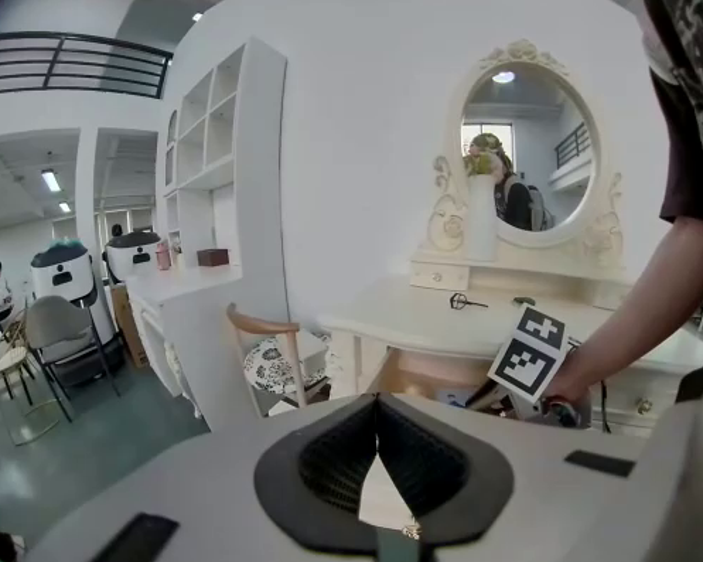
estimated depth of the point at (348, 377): 46.0 centimeters
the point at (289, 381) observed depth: 70.0 centimeters
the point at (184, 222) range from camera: 118.6 centimeters
